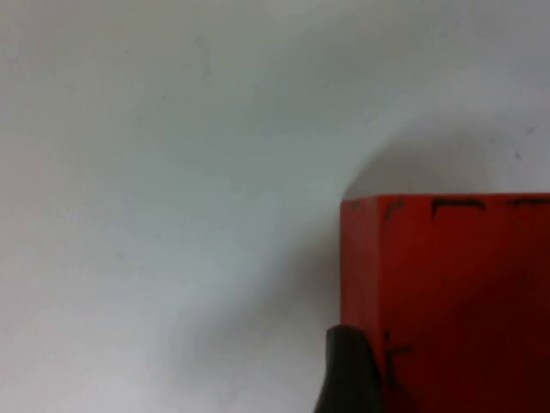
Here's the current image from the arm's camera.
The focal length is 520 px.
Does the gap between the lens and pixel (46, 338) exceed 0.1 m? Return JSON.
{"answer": true}
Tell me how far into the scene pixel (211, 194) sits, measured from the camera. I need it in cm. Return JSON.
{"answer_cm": 14.9}
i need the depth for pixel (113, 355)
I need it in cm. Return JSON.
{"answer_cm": 14.6}
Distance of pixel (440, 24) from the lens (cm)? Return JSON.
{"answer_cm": 15.5}
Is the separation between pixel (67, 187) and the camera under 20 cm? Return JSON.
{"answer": true}
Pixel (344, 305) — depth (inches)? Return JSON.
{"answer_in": 5.6}
